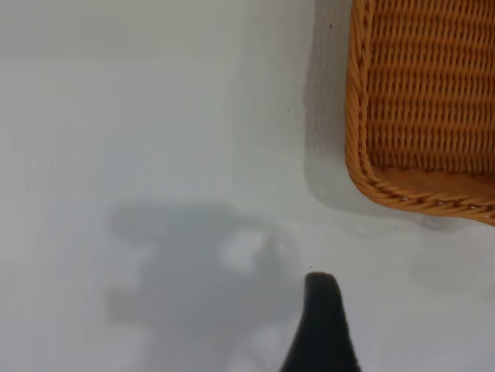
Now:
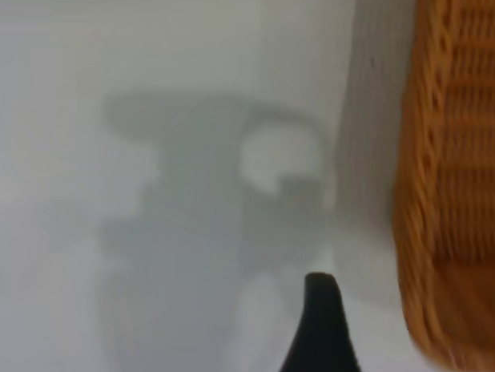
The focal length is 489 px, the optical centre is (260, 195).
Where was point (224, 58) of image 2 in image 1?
[221, 23]
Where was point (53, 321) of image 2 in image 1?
[83, 221]
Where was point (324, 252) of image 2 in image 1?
[301, 172]
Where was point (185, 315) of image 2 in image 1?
[189, 219]
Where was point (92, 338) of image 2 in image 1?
[114, 236]
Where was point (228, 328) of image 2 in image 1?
[224, 231]
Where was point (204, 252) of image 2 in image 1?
[205, 169]
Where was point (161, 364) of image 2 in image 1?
[169, 259]
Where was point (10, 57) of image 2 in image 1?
[60, 19]
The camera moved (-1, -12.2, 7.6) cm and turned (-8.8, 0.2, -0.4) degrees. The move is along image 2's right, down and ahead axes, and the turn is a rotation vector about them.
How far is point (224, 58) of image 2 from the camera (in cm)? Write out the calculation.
Same point in image 1: (221, 23)
Lens distortion: small
Corrected for the turn = (221, 23) rotated by (8.8, -0.2, 0.4) degrees = (218, -67)
Parallax in y = -67 − 58 = -125 px
Pixels from centre = -67 − 195 = -262 px
Depth = (focal length × move down − pixels from centre × move ahead) / parallax = (489 × (-12.2) − (-262) × 7.6) / (-125) = (-5965.8 − (-1991.2)) / (-125) = -3974.6 / (-125) = 31.8 cm
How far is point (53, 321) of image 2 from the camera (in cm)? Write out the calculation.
Same point in image 1: (83, 221)
Lens distortion: small
Corrected for the turn = (83, 221) rotated by (8.8, -0.2, 0.4) degrees = (80, 144)
Parallax in y = 144 − 321 = -177 px
Pixels from centre = 144 − 195 = -51 px
Depth = (focal length × move down − pixels from centre × move ahead) / parallax = (489 × (-12.2) − (-51) × 7.6) / (-177) = (-5965.8 − (-387.6)) / (-177) = -5578.2 / (-177) = 31.5 cm
